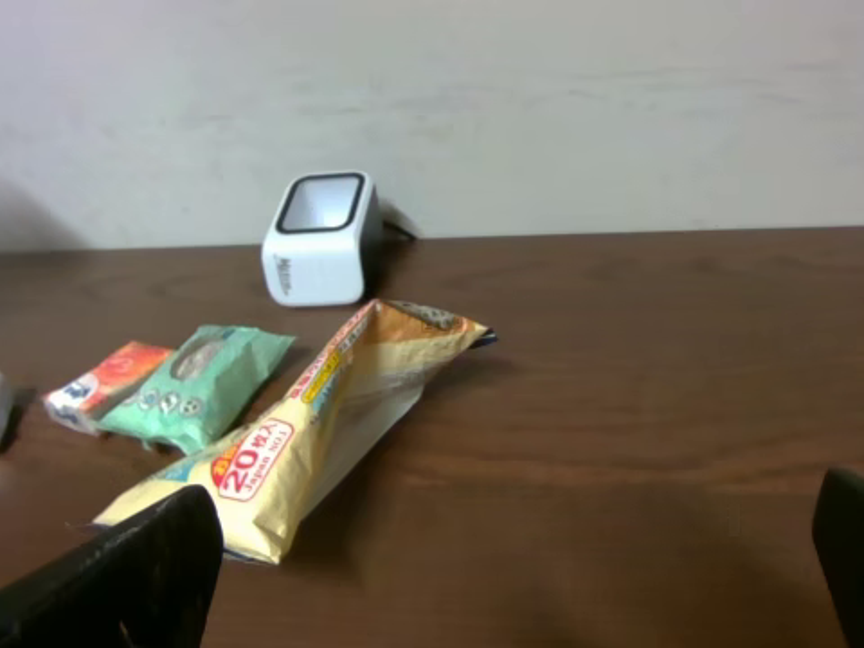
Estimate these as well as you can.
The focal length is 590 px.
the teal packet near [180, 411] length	4 inches
